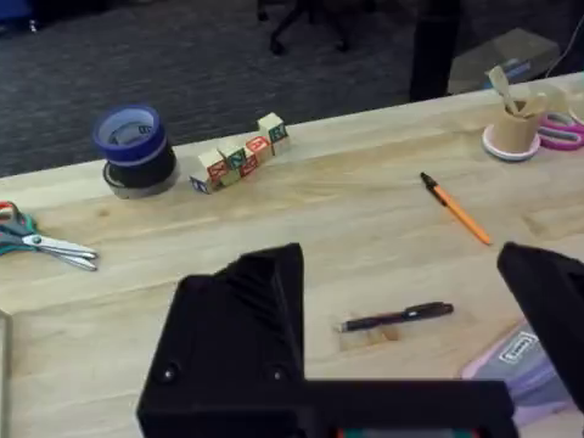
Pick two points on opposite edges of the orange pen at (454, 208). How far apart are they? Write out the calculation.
True size ≈ 14.2 cm
Endpoints: (420, 174), (490, 244)
Size in pixels = √((490 - 420)² + (244 - 174)²) = 99 px
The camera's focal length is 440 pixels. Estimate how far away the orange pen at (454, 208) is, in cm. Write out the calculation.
Distance from the camera = focal length · true size / size in pixels = 440 · 14.2 / 99 = 63.1 cm
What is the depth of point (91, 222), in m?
0.66
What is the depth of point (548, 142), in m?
0.67
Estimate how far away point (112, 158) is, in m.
0.62
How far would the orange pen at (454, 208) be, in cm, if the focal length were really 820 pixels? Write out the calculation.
Distance from the camera = focal length · true size / size in pixels = 820 · 14.2 / 99 = 117.6 cm
